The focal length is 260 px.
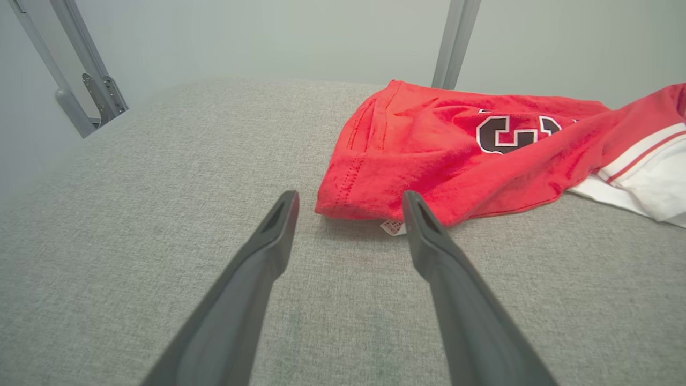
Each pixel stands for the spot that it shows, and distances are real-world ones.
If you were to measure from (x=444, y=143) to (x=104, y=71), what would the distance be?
102.4 centimetres

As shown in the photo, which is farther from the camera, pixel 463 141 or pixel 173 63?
pixel 173 63

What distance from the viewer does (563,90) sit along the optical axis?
0.68 metres

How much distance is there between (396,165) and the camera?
169mm

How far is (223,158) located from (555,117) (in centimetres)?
32.9

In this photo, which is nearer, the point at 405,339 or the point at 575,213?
the point at 405,339

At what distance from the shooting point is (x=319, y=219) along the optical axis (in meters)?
0.20

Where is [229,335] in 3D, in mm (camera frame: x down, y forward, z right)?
(35, 61, -26)

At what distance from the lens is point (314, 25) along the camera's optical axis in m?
0.64

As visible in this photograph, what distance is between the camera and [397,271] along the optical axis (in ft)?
0.55

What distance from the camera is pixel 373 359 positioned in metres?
0.14

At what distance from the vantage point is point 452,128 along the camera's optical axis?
0.24 m

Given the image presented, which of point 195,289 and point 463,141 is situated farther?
point 463,141

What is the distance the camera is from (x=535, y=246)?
181mm

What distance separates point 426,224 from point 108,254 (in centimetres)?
21.0

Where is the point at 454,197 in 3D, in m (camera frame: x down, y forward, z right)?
(0.008, 0.183, 0.079)

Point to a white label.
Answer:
[393,226]

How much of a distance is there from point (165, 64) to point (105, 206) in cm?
71.5
